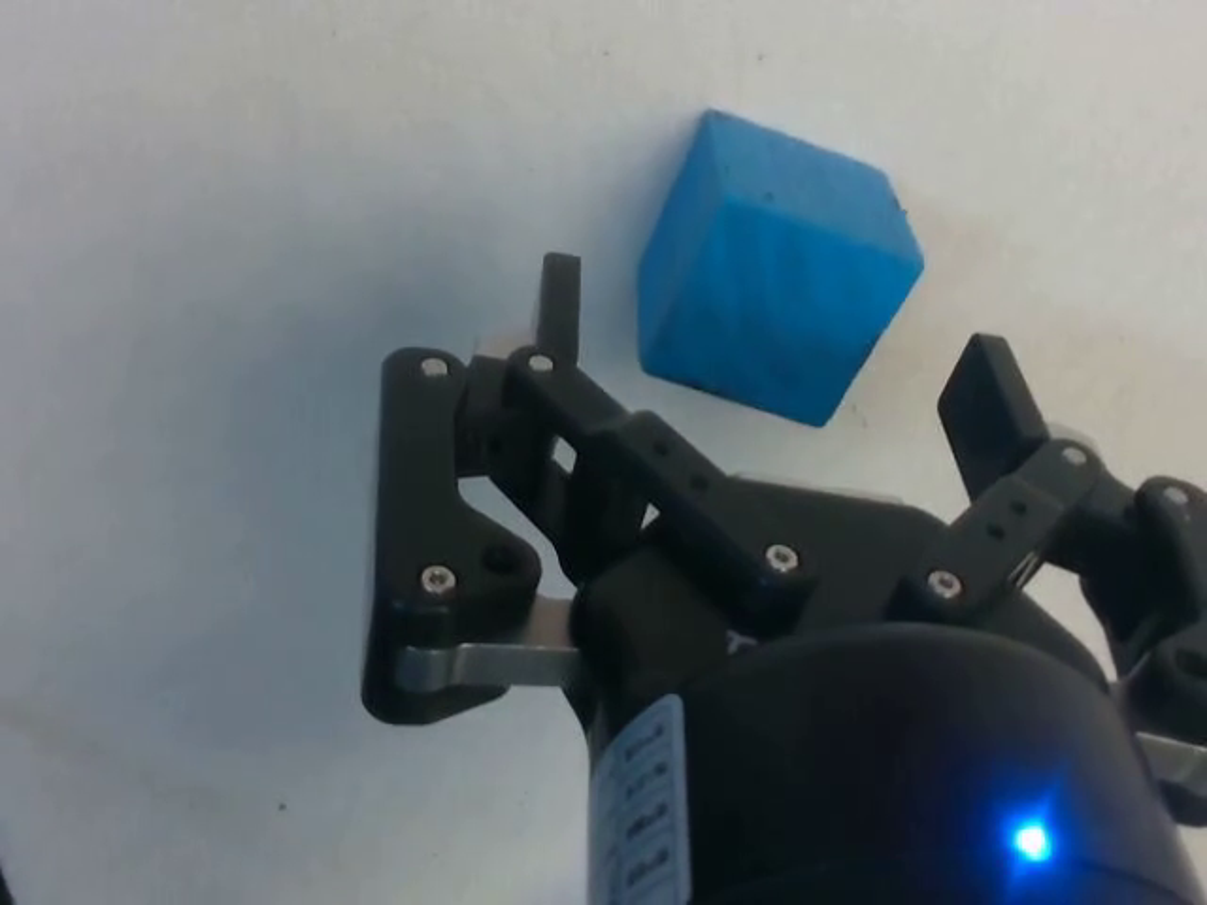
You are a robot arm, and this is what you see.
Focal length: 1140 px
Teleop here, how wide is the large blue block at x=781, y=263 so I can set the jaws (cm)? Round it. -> 6 centimeters.
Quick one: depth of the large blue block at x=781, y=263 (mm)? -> 255 millimeters.
